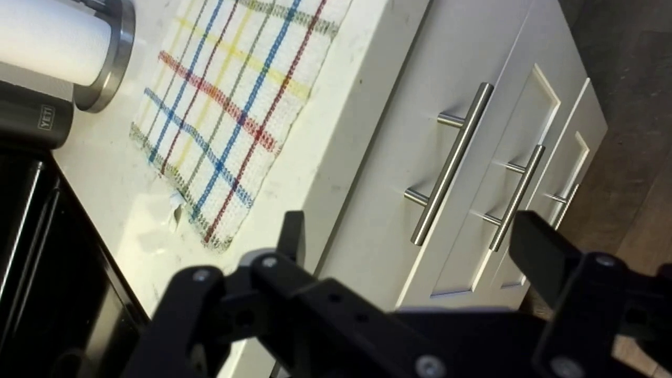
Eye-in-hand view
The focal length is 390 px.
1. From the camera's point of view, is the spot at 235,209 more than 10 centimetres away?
Yes
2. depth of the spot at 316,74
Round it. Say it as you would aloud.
Twenty-six centimetres
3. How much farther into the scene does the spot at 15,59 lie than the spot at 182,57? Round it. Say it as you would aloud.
Seven centimetres
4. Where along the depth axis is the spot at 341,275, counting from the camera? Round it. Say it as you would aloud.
Thirty-four centimetres
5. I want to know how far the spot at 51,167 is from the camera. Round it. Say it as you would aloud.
Sixty-four centimetres
